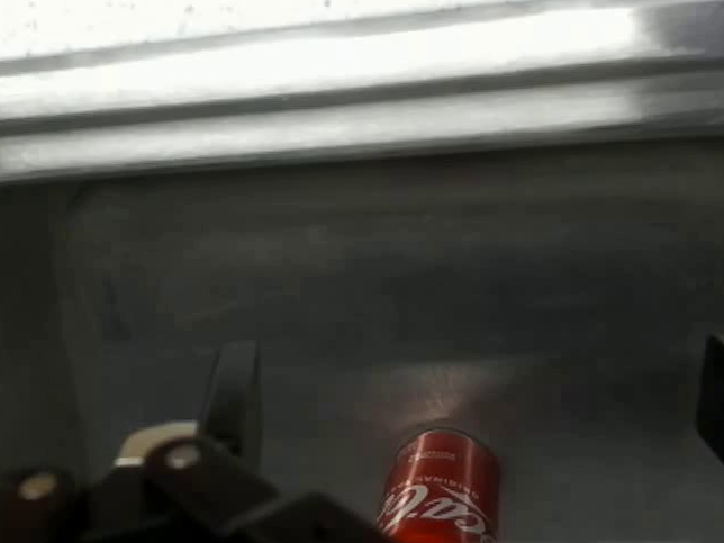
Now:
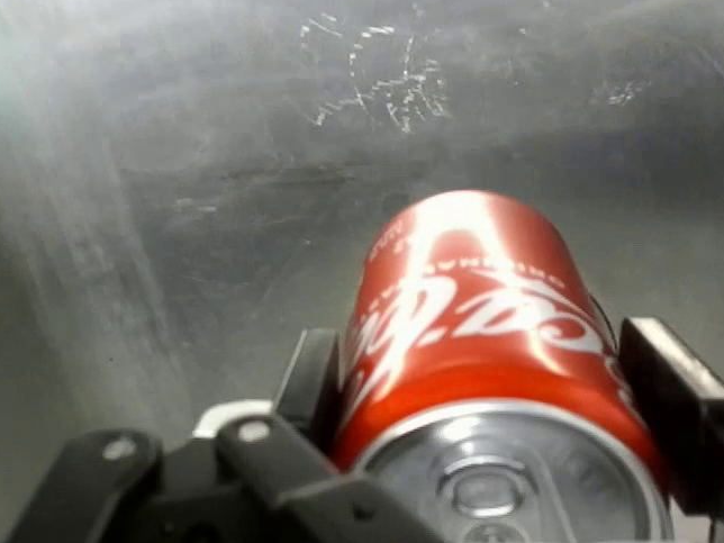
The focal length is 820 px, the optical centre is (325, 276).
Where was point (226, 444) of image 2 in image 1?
on the gripper
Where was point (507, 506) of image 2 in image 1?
out of view
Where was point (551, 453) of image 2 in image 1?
out of view
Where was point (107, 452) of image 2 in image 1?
on the gripper
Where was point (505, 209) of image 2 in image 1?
out of view
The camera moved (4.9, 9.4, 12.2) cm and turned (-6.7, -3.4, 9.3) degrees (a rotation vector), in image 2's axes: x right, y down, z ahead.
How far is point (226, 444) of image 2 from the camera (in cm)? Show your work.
Match in image 1: it moves with the camera, so can't triangulate
Depth ≈ 11.8 cm
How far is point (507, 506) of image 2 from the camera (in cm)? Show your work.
Match in image 1: out of view, so can't triangulate
Depth ≈ 13.2 cm
